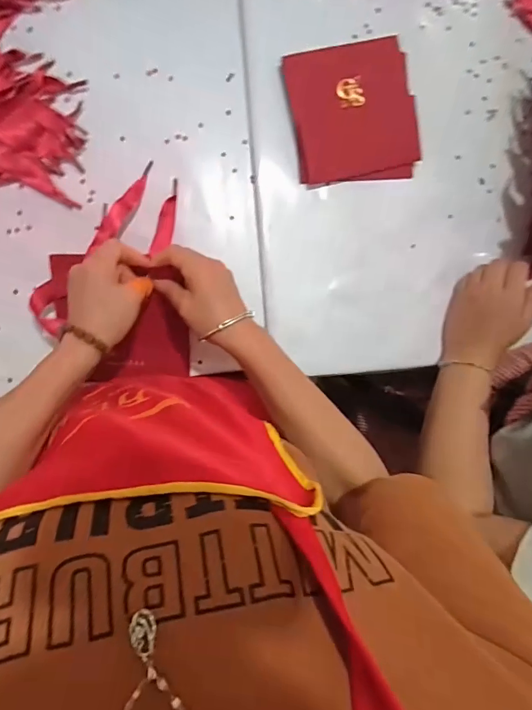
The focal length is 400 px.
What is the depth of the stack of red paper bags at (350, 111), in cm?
45.6
